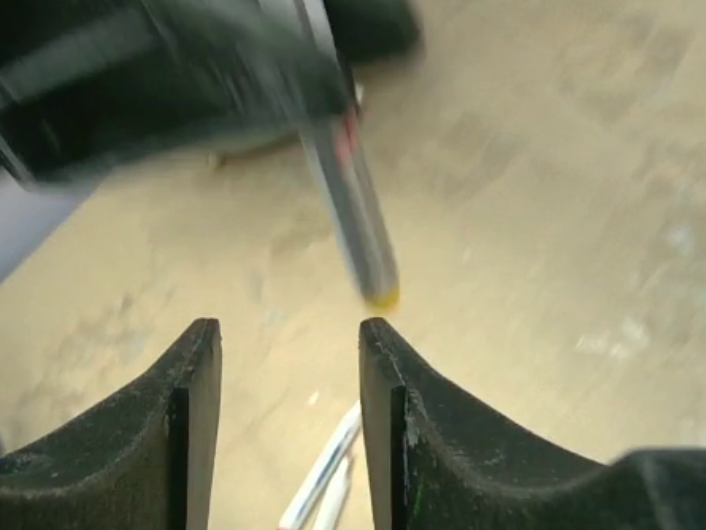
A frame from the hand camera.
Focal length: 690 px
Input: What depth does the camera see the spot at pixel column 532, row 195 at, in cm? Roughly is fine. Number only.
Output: 52
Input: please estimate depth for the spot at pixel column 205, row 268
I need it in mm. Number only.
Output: 617
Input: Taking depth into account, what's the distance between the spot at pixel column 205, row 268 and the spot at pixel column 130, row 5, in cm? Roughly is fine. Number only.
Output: 52
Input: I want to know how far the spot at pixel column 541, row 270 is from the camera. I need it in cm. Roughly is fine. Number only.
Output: 48
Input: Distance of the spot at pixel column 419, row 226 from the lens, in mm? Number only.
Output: 546
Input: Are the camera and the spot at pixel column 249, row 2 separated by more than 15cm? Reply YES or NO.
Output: NO.
